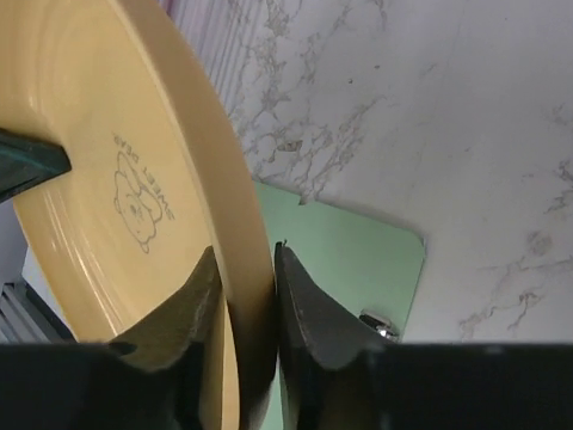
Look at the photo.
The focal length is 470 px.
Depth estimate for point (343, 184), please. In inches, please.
Point (343, 184) is at a depth of 13.7 inches.
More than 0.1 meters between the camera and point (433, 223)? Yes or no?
yes
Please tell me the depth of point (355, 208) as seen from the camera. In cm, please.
The range from the camera to point (355, 208) is 33.8 centimeters.
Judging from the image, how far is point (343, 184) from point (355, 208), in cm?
The distance of point (343, 184) from point (355, 208) is about 2.1 centimeters.
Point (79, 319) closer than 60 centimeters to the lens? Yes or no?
yes
